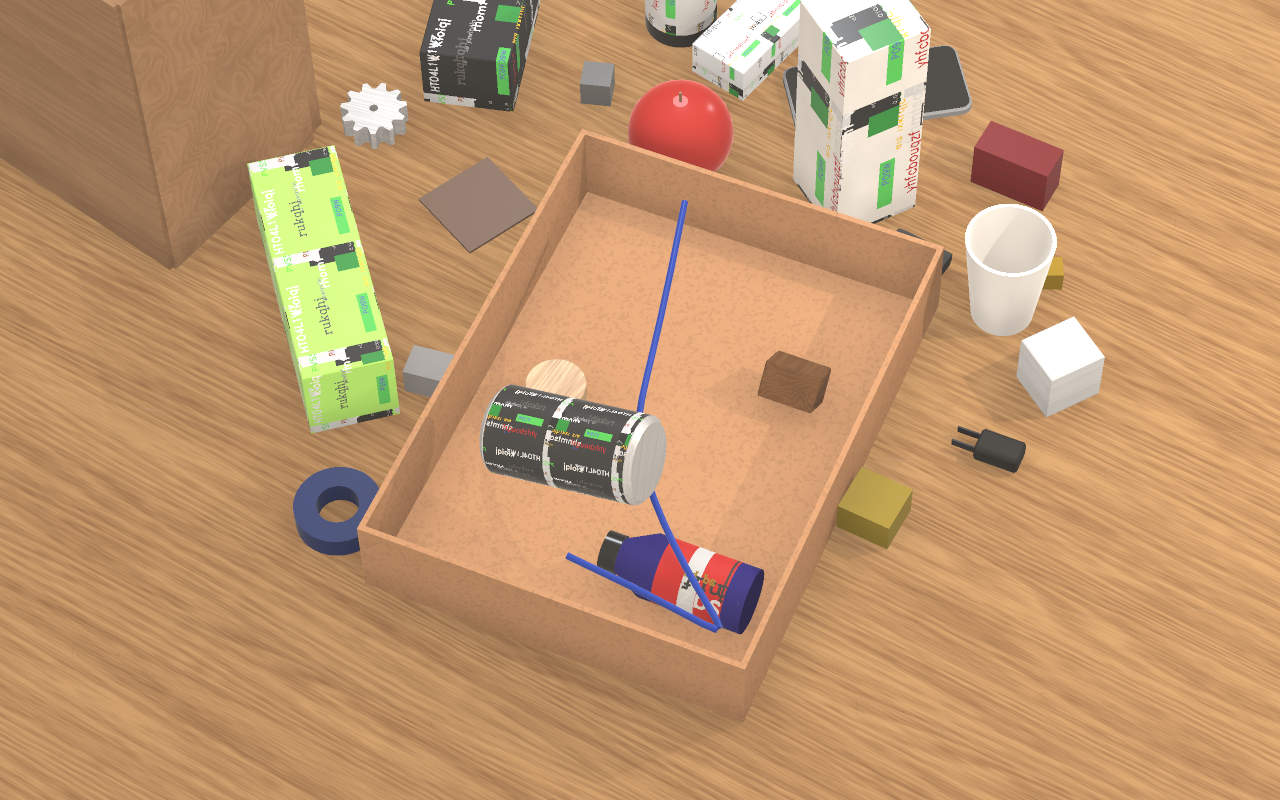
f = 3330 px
The picture puts the block at (1016,165) at a depth of 2.6 metres.
The distance from the tile at (478,205) to the block at (1016,165) is 0.4 metres.
The distance separating the spot at pixel (675,640) and the cube at (597,83) is roughly 0.6 metres.
The tile at (478,205) sits 2.6 metres from the camera.
The distance between the lens and the spot at pixel (675,640) is 2.3 metres.
In this image, the depth of the cube at (597,83) is roughly 2.7 metres.
The camera sees the spot at pixel (900,247) at a depth of 2.5 metres.
